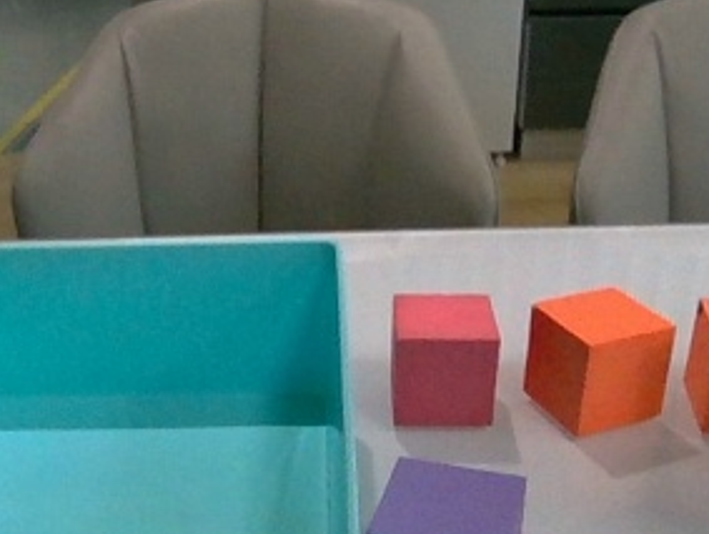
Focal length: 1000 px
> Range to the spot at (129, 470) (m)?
Roughly 0.547 m.
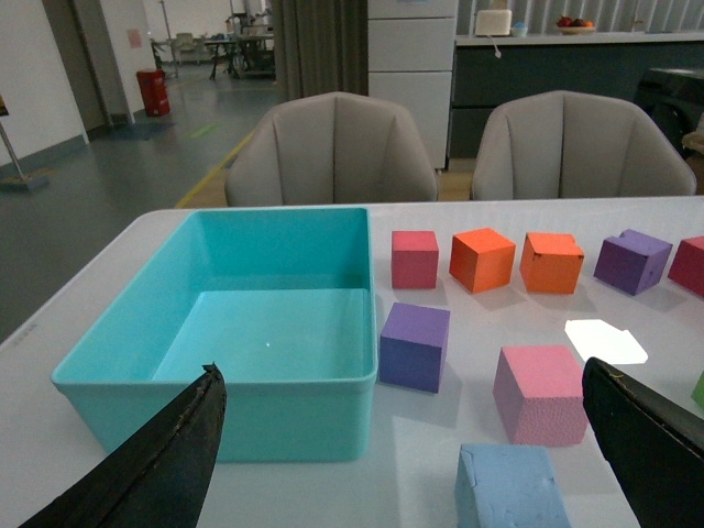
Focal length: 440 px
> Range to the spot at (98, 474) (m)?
Roughly 0.068 m.
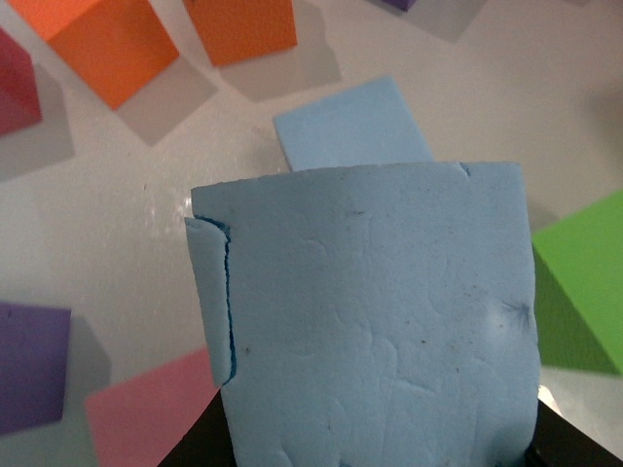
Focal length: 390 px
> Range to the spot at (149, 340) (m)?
Roughly 0.222 m.
